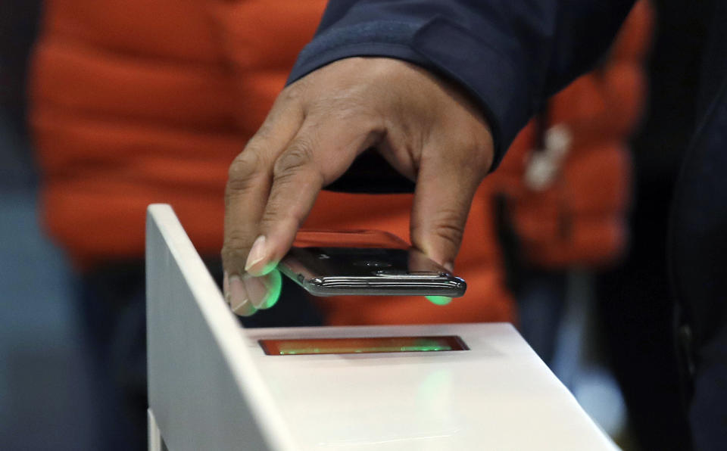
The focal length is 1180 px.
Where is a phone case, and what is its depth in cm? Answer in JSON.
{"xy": [365, 266], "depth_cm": 51.3}
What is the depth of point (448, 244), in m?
0.58
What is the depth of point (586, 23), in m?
0.69
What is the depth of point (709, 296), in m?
0.63
